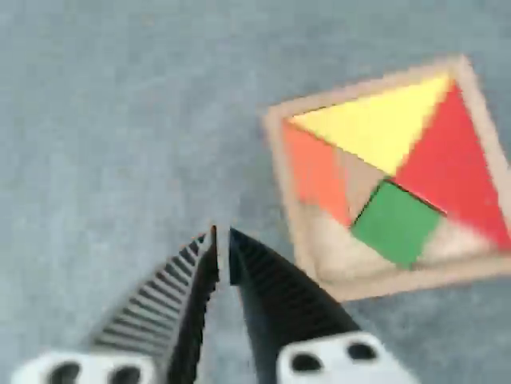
Query: If this photo were flipped upside down, would the square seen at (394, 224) appear above the large yellow triangle seen at (377, 127)?
a: yes b: no
Result: a
Query: If the large yellow triangle seen at (377, 127) gets towed away from the middle of the image, which side goes last, left or right?
a: right b: left
Result: b
Query: If the picture were mirrored top-to-bottom, would the square then sit nearer the bottom edge than the large yellow triangle seen at (377, 127)?
a: yes b: no
Result: b
